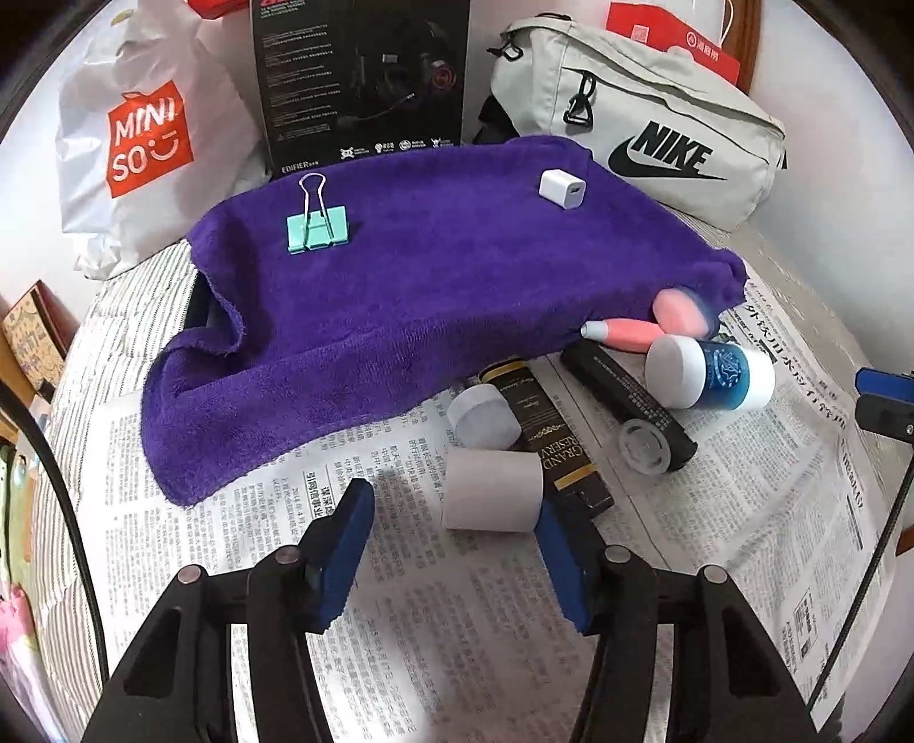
(1) Teleop here, how wide is the small white roll seen at (x=493, y=491) so I can set the jaws? Use centimetres. Leave out the unit.
Solution: 3.1
(2) What's the spatial distance between the small white roll seen at (x=493, y=491) and the white charger cube seen at (x=560, y=187)? Use centimetres. Leave out the unit.
Solution: 25.1
(3) The purple towel — depth? Use centimetres. Leave out the unit.
Solution: 19.4
(4) Of the two, the small white roll seen at (x=493, y=491) and the white charger cube seen at (x=560, y=187), which one is farther back?
Solution: white charger cube
